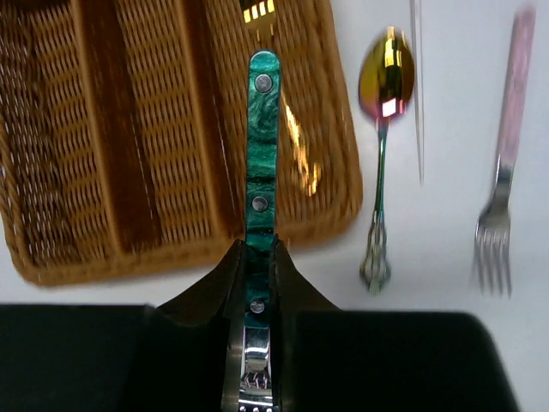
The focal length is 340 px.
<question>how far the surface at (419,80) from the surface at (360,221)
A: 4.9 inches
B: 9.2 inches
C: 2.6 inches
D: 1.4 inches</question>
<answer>A</answer>
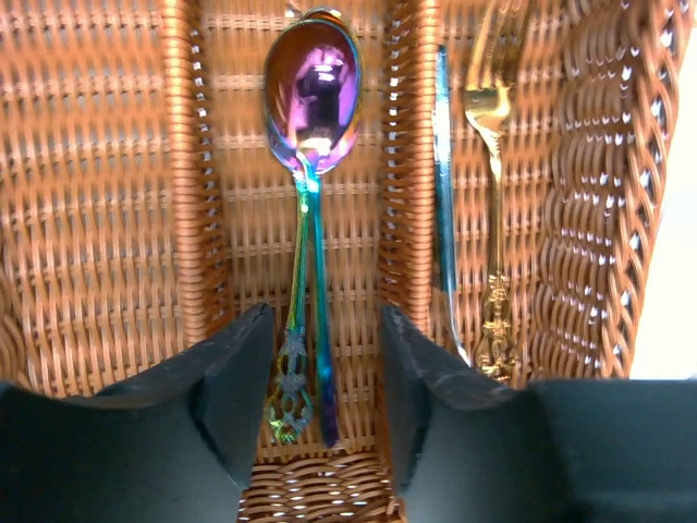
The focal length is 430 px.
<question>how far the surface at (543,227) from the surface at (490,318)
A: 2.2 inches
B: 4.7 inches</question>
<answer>A</answer>
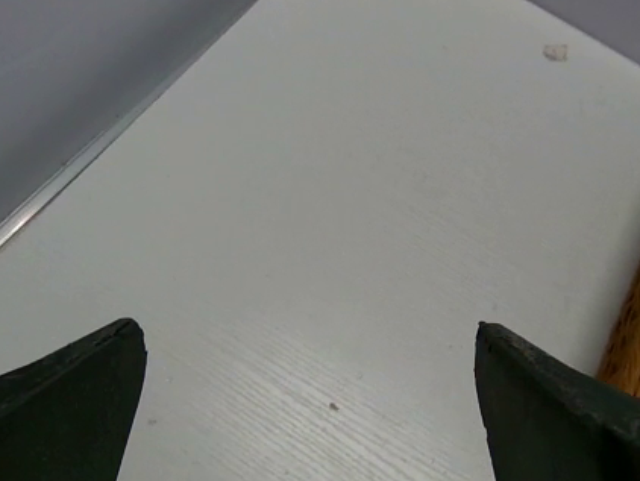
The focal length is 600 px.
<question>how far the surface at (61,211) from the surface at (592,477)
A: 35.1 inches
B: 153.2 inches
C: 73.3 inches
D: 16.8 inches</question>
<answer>D</answer>
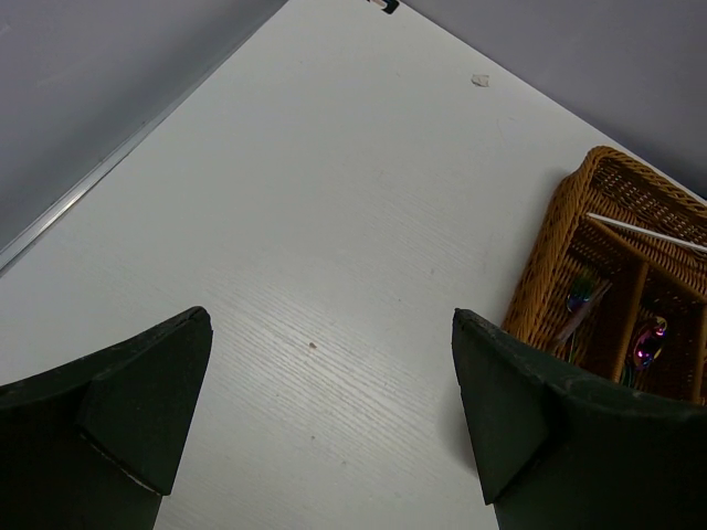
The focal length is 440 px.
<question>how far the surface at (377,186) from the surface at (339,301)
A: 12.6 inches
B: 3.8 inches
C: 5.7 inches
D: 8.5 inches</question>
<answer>C</answer>
